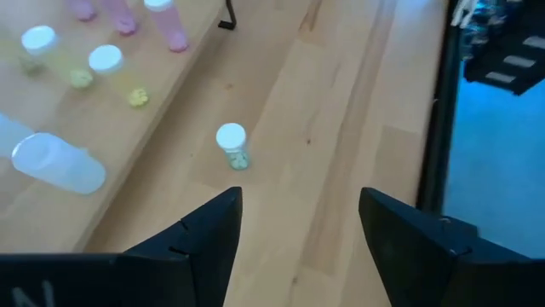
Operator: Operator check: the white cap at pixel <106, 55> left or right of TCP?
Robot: With respect to the fingers, the white cap at pixel <106, 55> is located on the left.
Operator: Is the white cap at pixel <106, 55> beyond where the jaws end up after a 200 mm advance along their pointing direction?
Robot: nope
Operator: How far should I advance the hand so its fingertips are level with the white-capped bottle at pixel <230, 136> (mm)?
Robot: Counting only the direction the gripper points, the white-capped bottle at pixel <230, 136> is ahead of the jaw tips by 145 mm.
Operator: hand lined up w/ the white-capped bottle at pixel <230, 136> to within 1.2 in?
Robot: nope
